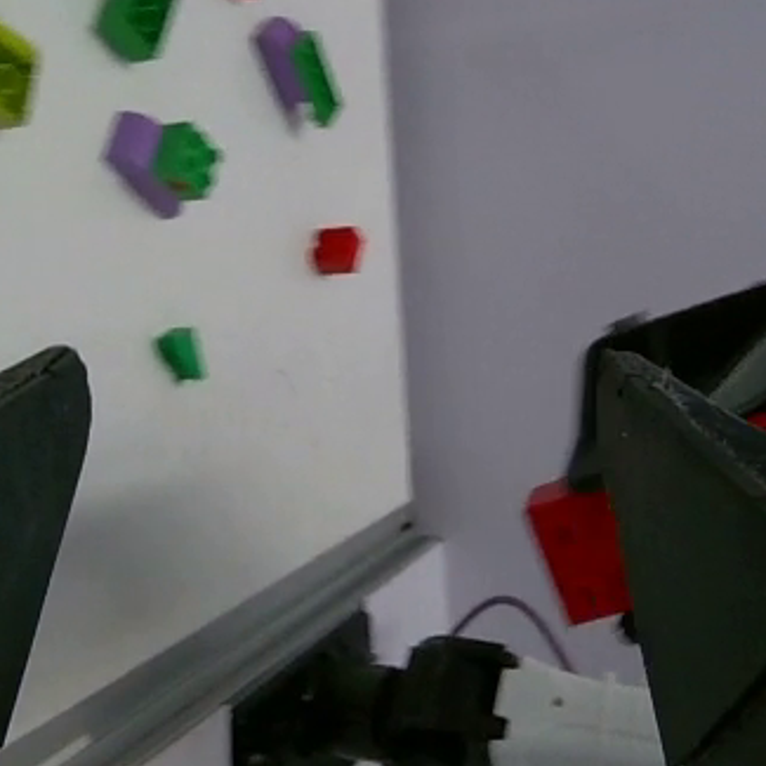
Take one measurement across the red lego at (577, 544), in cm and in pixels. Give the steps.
Physical size ≈ 3.4 cm
Endpoints: (559, 482), (600, 618)
Size in pixels = √((600 - 559)² + (618 - 482)²) = 142 px
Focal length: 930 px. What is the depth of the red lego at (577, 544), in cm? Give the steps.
Depth = focal length · physical size / size in pixels = 930 · 3.4 / 142 = 22.3 cm
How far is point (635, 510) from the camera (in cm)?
12.7
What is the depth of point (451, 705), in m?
0.580
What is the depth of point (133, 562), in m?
0.500
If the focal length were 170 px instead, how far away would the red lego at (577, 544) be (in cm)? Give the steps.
Depth = focal length · physical size / size in pixels = 170 · 3.4 / 142 = 4.1 cm
